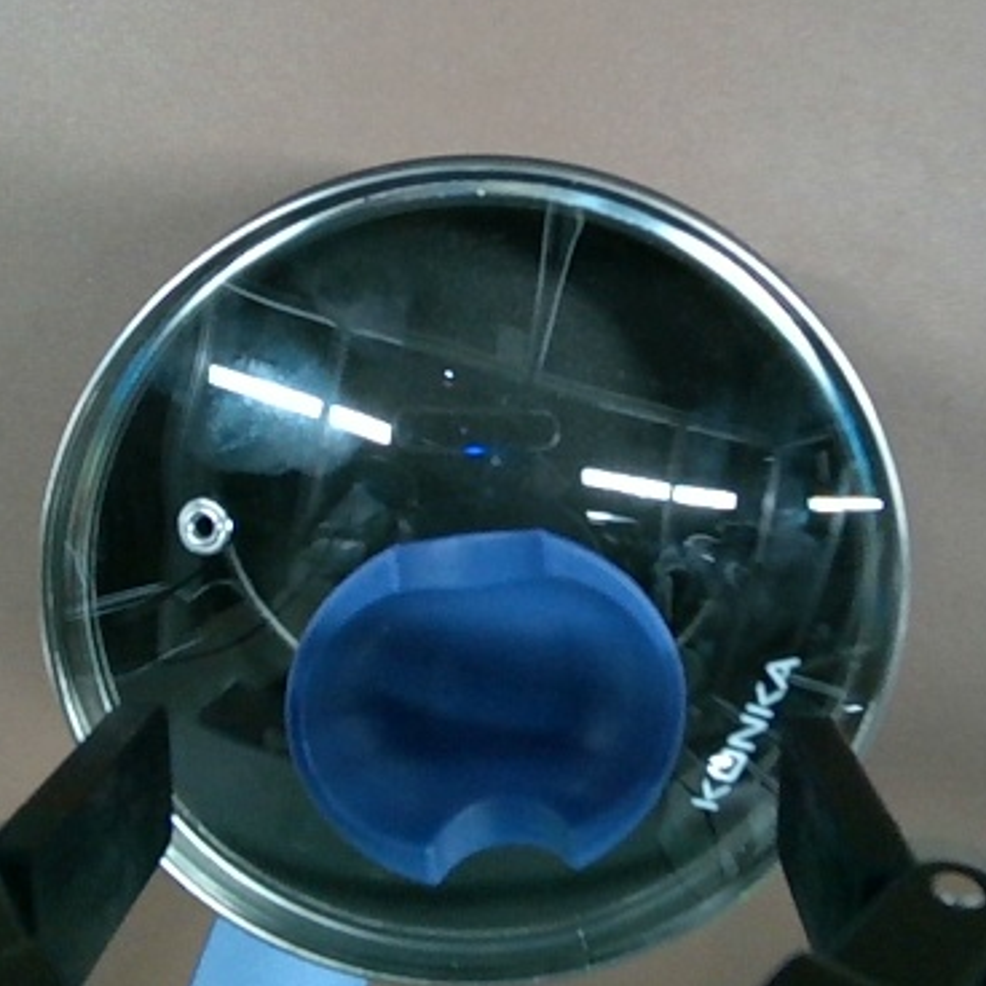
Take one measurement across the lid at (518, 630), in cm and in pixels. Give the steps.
Actual size ~ 17.3 cm
Endpoints: (246, 229), (711, 914)
Size in pixels = sqrt((711 - 246)**2 + (914 - 229)**2) = 828 px
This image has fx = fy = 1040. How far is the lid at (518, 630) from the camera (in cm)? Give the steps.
Depth = focal length * actual size / size in pixels = 1040 * 17.3 / 828 = 21.7 cm
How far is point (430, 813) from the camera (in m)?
0.165
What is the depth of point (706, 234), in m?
0.205
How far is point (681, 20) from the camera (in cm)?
27.0
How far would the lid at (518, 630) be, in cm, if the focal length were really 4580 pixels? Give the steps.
Depth = focal length * actual size / size in pixels = 4580 * 17.3 / 828 = 95.7 cm
